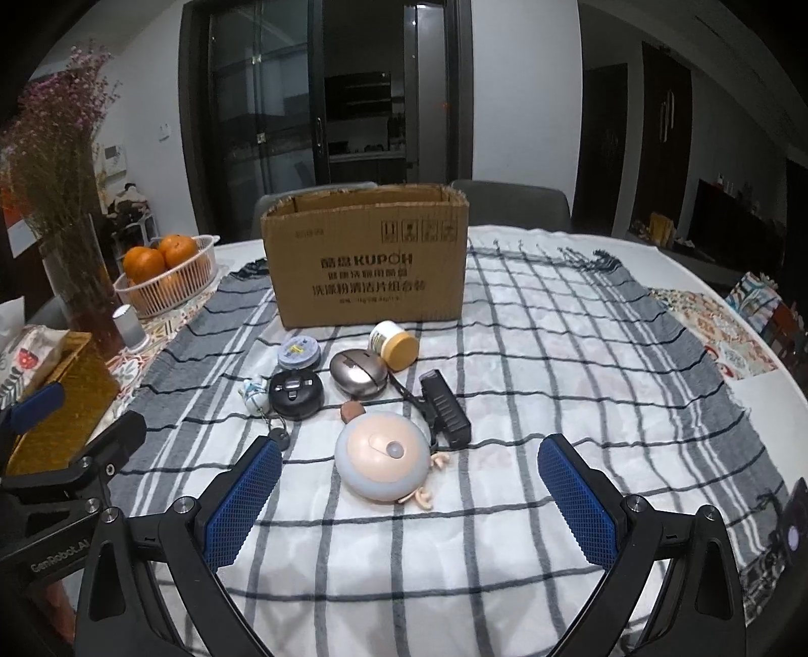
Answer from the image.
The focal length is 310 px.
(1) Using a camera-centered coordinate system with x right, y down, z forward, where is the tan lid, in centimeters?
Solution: (-1.1, -0.2, 30.6)
